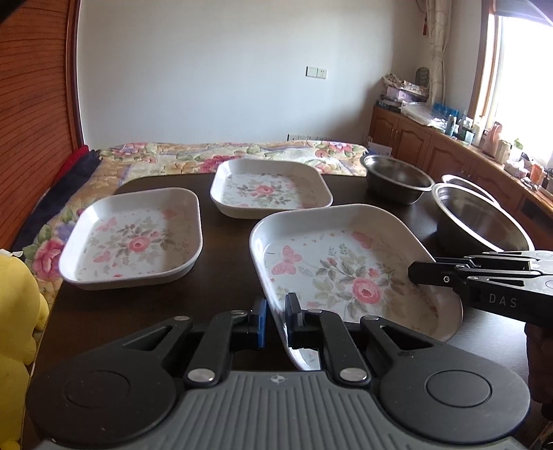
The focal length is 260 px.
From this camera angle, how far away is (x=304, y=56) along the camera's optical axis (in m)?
1.571

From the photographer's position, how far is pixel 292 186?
1.173 feet

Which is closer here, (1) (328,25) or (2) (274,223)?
(2) (274,223)

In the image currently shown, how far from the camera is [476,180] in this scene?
1.086 m

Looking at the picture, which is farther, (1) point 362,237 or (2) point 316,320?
(1) point 362,237

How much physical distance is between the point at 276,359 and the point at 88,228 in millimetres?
244

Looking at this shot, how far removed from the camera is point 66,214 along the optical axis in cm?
53.3

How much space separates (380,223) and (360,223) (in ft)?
0.058

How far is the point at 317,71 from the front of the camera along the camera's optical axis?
65.42 inches

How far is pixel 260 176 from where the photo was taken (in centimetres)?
36.9

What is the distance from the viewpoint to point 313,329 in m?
0.094

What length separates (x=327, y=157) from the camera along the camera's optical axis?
1.218 metres

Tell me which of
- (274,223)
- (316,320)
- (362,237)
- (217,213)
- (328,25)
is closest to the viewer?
(316,320)

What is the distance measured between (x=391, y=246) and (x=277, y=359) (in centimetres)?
13.1

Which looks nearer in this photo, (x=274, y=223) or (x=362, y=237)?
(x=274, y=223)

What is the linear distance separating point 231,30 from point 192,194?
1.802 meters

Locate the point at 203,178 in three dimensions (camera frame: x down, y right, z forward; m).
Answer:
(-0.091, -0.113, 0.357)

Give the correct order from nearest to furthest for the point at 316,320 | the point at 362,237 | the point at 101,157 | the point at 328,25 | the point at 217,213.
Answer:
the point at 316,320 < the point at 362,237 < the point at 217,213 < the point at 101,157 < the point at 328,25

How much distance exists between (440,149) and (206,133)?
166.2 cm

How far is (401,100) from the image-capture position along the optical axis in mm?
1643

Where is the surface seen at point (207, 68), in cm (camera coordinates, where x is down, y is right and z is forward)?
(-124.1, -52.5, 148.9)

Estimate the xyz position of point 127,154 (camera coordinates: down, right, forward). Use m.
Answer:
(-0.394, -0.693, 0.973)

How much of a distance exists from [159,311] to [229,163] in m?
0.248
